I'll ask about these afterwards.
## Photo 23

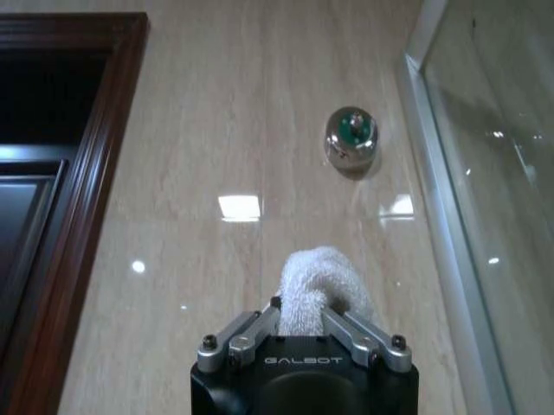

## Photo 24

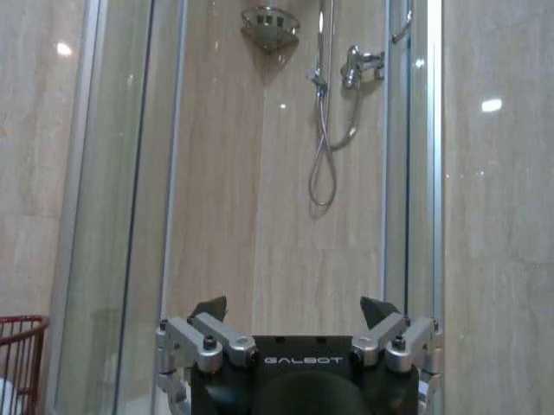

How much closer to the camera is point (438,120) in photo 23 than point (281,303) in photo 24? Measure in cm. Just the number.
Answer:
90.0
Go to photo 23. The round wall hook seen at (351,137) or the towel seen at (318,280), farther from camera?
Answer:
round wall hook
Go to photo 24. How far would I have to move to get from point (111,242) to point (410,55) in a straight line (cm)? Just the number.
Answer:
84.6
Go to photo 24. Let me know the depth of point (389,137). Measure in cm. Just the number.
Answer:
71.1
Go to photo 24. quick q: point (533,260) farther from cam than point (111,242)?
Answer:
Yes.
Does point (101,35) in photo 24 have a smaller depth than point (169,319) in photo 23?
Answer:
No.
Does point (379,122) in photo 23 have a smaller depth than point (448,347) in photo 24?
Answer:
Yes.
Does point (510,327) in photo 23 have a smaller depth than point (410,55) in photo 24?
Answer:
Yes.
